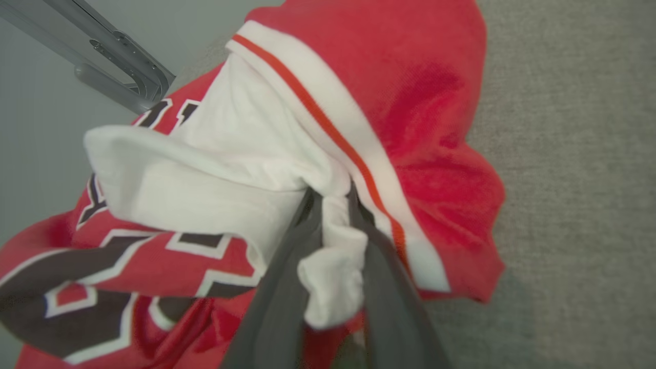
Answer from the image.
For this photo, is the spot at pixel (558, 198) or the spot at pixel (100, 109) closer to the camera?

spot at pixel (558, 198)

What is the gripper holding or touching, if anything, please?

The gripper is pinching a piece of white fabric.

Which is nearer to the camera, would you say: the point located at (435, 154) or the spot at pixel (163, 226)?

point located at (435, 154)

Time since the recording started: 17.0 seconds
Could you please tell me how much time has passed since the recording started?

17.0 seconds

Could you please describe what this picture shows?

A close-up view from a gripper shows crumpled red, white and black fabric, some of it with printed lettering, lying on a grey textured surface.

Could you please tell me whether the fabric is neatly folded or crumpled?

Crumpled

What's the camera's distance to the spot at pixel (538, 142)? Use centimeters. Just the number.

8.1

